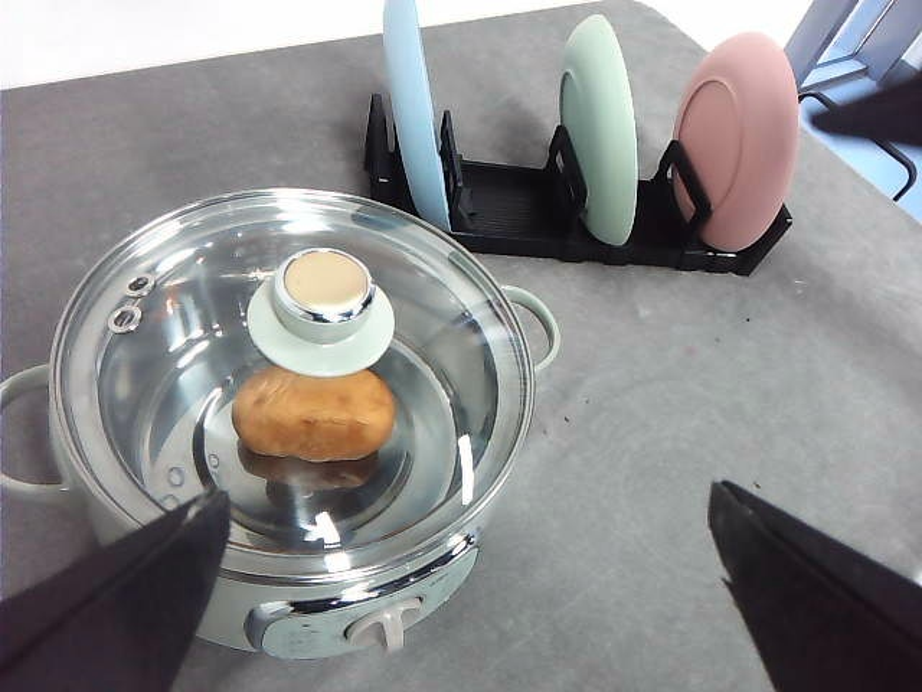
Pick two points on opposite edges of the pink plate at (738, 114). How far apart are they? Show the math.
Physical size ≈ 19.1 cm
Edges: (736, 36), (736, 250)
Size in the image = 250 - 36 = 214 px
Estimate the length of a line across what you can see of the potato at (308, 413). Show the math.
Physical size ≈ 9.3 cm
Edges: (232, 411), (393, 417)
Size in the image = √((393 - 232)² + (417 - 411)²) = 161 px
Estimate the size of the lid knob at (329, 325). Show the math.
Physical size ≈ 6.3 cm
Edges: (275, 271), (369, 365)
Size in the image = √((369 - 275)² + (365 - 271)²) = 133 px
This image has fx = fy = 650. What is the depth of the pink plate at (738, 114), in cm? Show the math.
Depth = focal length · physical size / size in the image = 650 · 19.1 / 214 = 58.0 cm
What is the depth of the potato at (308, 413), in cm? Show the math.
Depth = focal length · physical size / size in the image = 650 · 9.3 / 161 = 37.5 cm
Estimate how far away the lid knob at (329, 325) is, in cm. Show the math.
Depth = focal length · physical size / size in the image = 650 · 6.3 / 133 = 30.8 cm
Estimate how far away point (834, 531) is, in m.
0.529
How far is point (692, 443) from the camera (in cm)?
54.9
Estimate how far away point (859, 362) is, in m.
0.661
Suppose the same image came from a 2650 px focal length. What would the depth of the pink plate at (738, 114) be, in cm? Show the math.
Depth = focal length · physical size / size in the image = 2650 · 19.1 / 214 = 236.5 cm
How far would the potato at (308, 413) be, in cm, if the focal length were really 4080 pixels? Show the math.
Depth = focal length · physical size / size in the image = 4080 · 9.3 / 161 = 235.7 cm
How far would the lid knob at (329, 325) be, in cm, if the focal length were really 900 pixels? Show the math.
Depth = focal length · physical size / size in the image = 900 · 6.3 / 133 = 42.6 cm
